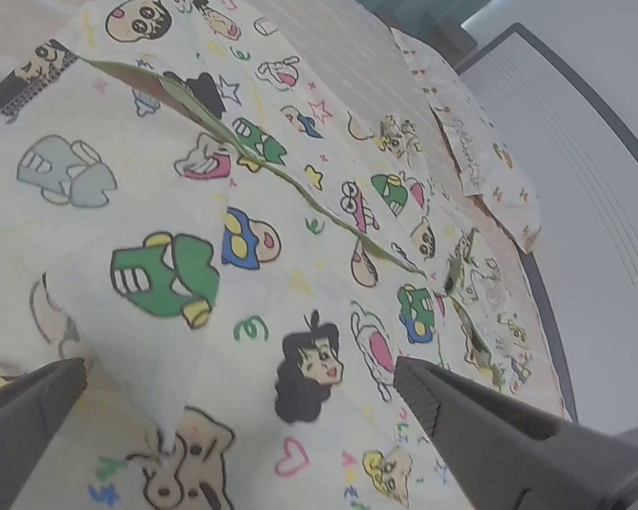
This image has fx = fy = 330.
the point at column 424, row 2/the point at column 1, row 97 closer to camera - the point at column 1, row 97
the point at column 411, row 153 or the point at column 204, row 143 in front - the point at column 204, row 143
the point at column 496, row 92 z-depth - 114.0 centimeters
distance from the point at column 411, row 153 to the point at column 1, row 97 - 45.5 centimeters
lens-to-point at column 180, row 21 distance - 19.3 centimeters
distance from camera to the point at column 464, row 0 - 135.4 centimeters
real distance the point at column 464, row 0 to the point at column 180, row 21 - 181.3 centimeters
